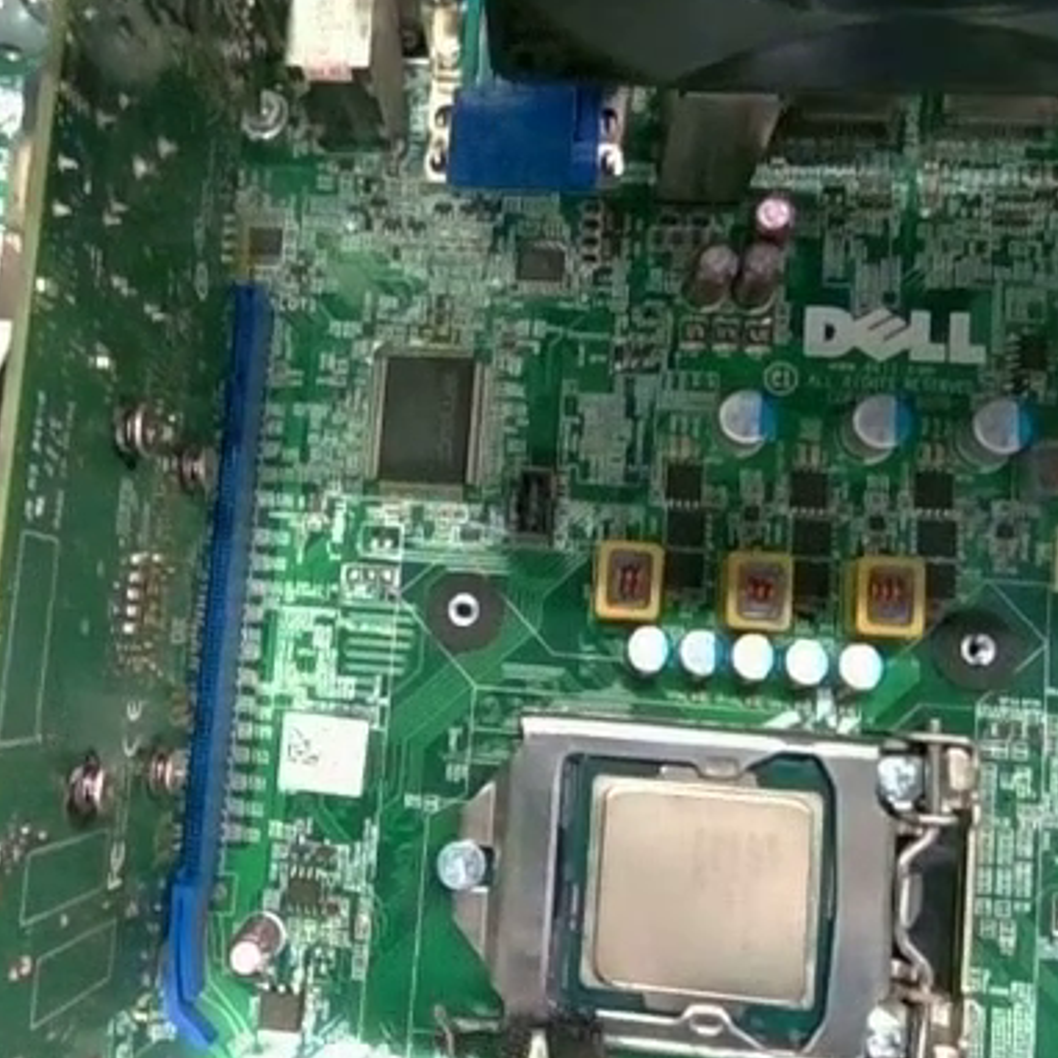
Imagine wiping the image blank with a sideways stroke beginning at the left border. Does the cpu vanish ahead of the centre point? no
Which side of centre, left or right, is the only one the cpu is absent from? left
